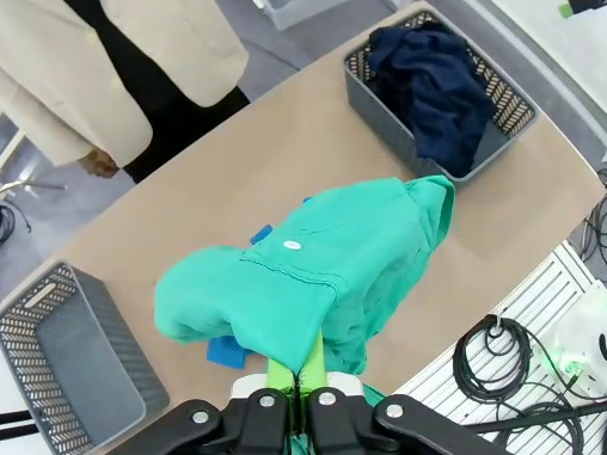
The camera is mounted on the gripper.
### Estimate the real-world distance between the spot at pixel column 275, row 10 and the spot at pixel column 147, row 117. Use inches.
roughly 50.0 in

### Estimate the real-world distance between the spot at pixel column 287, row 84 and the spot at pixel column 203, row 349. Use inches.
roughly 21.1 in

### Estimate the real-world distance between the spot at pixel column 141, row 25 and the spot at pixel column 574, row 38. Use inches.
roughly 70.2 in

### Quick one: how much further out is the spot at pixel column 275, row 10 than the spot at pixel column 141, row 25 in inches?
Approximately 46.8 in.

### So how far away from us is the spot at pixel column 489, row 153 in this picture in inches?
30.2 in from the camera.

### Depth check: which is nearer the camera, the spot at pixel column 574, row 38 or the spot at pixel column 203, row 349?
The spot at pixel column 203, row 349 is nearer.

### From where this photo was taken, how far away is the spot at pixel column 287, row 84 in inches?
It's 33.4 in away.

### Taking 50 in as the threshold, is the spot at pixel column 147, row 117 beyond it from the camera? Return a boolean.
False

